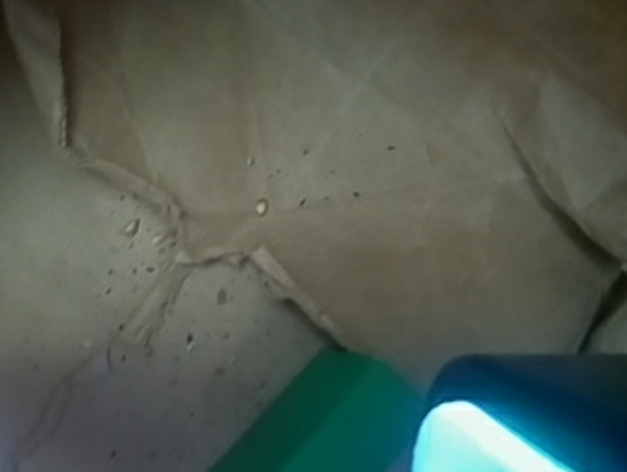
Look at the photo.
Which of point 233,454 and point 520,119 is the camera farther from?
Point 520,119.
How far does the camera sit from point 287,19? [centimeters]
14 cm.
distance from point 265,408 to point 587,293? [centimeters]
8 cm.
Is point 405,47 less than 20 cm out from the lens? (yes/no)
Yes.
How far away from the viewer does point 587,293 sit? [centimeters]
15 cm.
